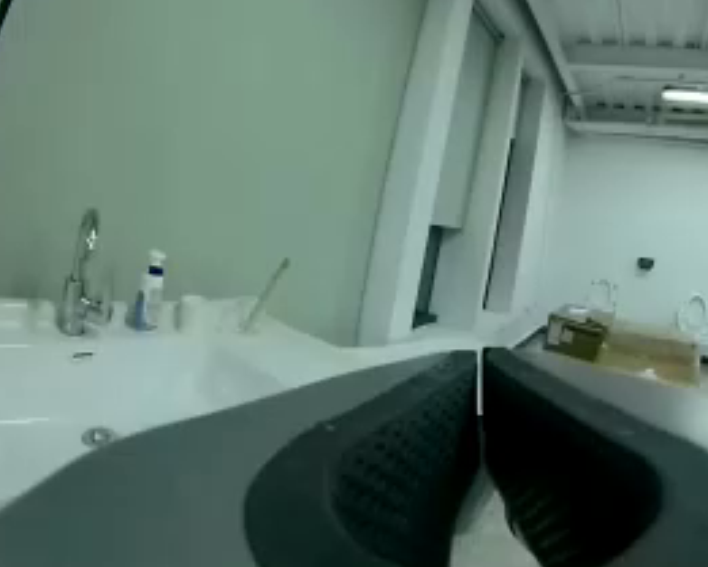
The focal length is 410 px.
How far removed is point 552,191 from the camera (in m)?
3.588

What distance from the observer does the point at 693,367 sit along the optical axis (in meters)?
1.746

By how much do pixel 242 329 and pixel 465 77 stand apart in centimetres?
190.1

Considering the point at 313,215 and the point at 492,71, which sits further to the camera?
the point at 492,71

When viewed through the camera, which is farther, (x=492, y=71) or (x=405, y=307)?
(x=492, y=71)

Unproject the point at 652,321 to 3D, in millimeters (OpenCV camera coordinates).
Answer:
(2810, 531, 3358)

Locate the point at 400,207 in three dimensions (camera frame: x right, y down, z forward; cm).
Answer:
(19.0, -32.1, 174.7)

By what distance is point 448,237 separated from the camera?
2.550 meters

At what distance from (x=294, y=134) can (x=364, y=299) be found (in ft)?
2.664

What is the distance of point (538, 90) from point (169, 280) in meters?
3.000

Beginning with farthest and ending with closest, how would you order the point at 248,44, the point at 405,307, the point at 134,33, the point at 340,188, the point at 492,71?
the point at 492,71 → the point at 405,307 → the point at 340,188 → the point at 248,44 → the point at 134,33

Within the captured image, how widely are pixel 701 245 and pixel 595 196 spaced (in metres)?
1.196

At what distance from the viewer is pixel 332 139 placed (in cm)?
146.4

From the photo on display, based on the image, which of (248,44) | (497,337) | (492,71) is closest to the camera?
(248,44)

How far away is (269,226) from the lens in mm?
1363

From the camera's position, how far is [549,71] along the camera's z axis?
2.800 meters

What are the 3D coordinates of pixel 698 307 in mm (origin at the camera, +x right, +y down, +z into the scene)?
(3149, 433, 3044)

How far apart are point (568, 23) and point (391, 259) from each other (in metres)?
2.308

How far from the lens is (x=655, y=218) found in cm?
325.7

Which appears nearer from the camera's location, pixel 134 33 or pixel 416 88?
pixel 134 33

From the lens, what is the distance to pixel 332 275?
5.461 feet

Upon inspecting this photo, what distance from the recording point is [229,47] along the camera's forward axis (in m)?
1.041

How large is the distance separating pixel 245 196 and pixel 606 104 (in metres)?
3.727
